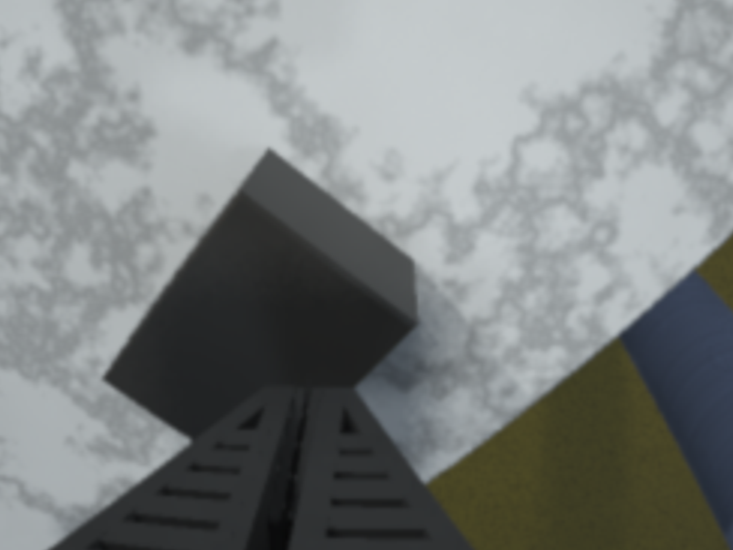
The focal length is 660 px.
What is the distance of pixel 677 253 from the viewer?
0.116 meters

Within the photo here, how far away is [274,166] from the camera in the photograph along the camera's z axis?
10.4cm

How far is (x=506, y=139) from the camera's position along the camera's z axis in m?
0.108

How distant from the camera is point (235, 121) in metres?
0.108

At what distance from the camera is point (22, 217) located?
0.385 ft

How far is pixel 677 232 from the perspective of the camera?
0.114 meters

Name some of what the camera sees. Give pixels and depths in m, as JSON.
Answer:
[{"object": "block", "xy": [268, 305], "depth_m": 0.095}]

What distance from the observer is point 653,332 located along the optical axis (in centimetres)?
45.6
